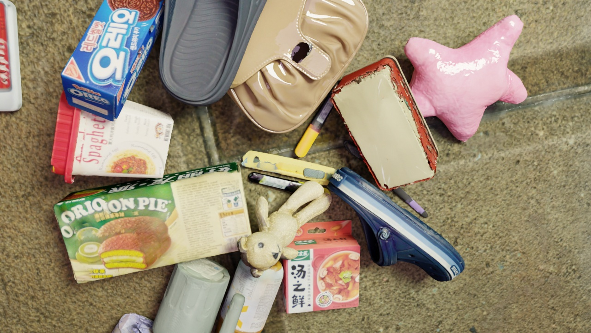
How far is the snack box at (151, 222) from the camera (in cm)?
58.0
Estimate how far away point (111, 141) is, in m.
0.470
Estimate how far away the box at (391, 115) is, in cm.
56.9
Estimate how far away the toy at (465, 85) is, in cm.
59.7
